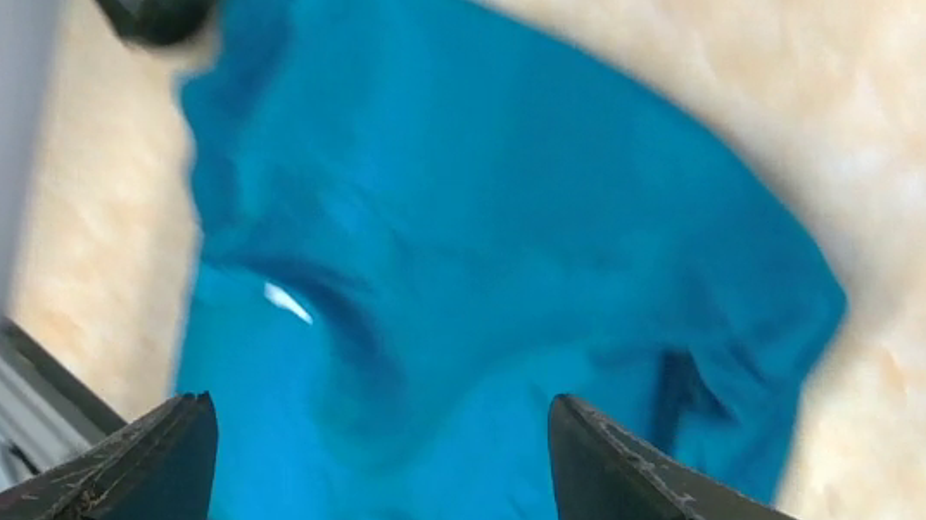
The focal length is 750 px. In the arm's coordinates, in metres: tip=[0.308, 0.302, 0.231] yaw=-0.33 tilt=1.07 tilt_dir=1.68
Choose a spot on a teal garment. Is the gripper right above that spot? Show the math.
Teal garment: pixel (494, 240)
Where the gripper would land: (661, 376)
Gap right in the image ≈ -0.085 m
Gap up in the image ≈ 0.062 m
Image right, in the arm's axes = (cos(yaw), sin(yaw)) = (cos(-0.33), sin(-0.33)) = (0.946, -0.324)
Image up, in the arm's axes = (-sin(yaw), cos(yaw)) = (0.324, 0.946)
Move = gap right × image right + gap up × image up = -0.085 × (0.946, -0.324) + 0.062 × (0.324, 0.946) = (-0.060, 0.086) m
New position = tip + move = (0.308, 0.302) + (-0.060, 0.086) = (0.248, 0.388) m
Distance to move = √((-0.060)² + 0.086²) = 0.105 m
Lined up (within 0.02 m)? 0.105 ≥ 0.02, so no
